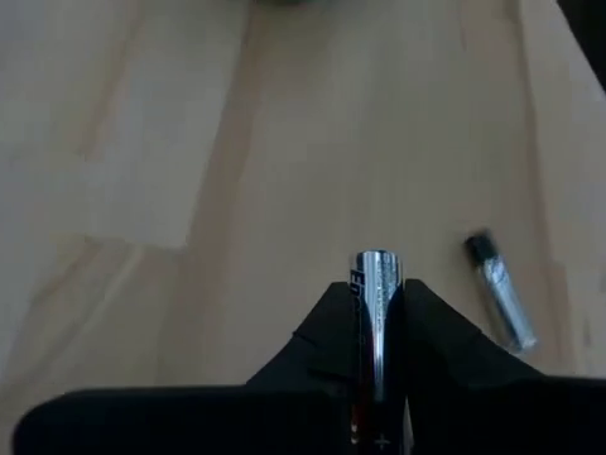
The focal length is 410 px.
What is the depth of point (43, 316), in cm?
13.4
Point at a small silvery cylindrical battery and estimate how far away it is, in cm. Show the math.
Position in the image: (522, 340)
Edge pixels: (475, 234), (525, 351)
Size in the image = √((525 − 475)² + (351 − 234)²) = 127 px
Physical size ≈ 4.5 cm
Depth = focal length × physical size ÷ size in the image = 410 × 4.5 ÷ 127 = 14.5 cm
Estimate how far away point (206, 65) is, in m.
0.18
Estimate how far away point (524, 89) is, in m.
0.19
